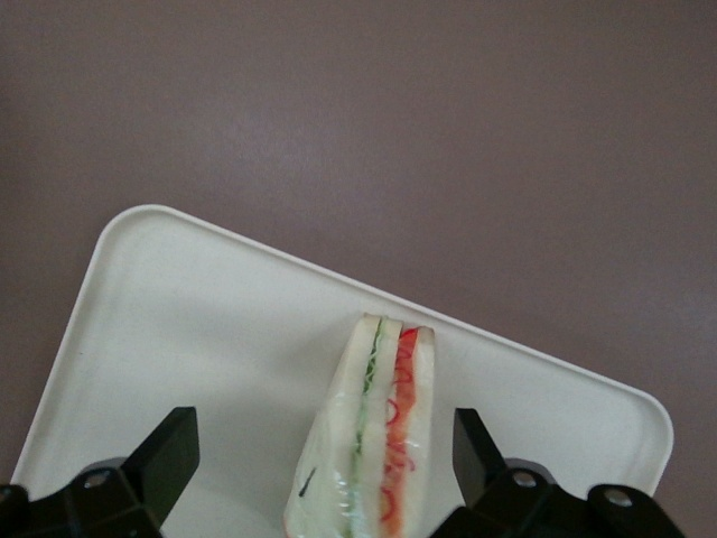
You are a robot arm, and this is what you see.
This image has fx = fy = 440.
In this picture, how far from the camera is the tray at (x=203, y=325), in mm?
Around 267 millimetres.
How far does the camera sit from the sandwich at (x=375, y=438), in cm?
That's 20.0 centimetres.
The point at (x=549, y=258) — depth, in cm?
Its depth is about 27.4 centimetres.
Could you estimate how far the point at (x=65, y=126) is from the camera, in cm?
Roughly 25.8 centimetres.
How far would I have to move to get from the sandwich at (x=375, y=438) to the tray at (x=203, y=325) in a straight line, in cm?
13.1 centimetres or so.
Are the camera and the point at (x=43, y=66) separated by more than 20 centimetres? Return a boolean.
true
